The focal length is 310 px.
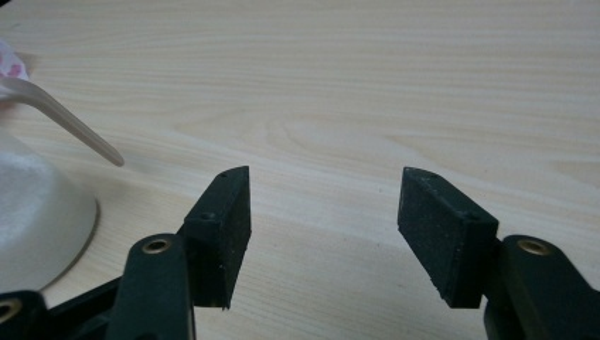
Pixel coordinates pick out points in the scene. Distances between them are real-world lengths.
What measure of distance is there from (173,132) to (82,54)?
0.690 feet

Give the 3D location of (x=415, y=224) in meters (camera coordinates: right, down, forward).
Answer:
(0.034, 0.016, 0.091)

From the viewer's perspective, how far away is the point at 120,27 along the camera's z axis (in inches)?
14.41

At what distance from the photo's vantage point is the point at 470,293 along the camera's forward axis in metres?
0.073

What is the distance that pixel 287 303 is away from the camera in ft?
0.473

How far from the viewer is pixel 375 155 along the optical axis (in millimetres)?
185

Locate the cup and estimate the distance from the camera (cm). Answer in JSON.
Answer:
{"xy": [36, 213], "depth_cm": 15.9}

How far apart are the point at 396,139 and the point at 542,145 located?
0.077m

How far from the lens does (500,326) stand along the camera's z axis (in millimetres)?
64

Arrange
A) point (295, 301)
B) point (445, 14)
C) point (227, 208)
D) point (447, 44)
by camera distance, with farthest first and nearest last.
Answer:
point (445, 14) > point (447, 44) > point (295, 301) > point (227, 208)

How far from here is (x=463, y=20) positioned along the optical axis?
9.69 inches

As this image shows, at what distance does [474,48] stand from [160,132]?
243mm

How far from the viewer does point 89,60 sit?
13.06 inches

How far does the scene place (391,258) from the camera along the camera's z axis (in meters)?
0.147

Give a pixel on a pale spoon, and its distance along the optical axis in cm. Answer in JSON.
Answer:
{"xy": [67, 121], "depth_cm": 16.1}

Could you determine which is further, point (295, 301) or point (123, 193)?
point (123, 193)

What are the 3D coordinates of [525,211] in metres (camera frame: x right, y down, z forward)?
(0.110, 0.020, 0.148)

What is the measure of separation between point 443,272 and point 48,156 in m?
0.294

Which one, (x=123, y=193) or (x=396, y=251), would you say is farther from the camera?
(x=123, y=193)
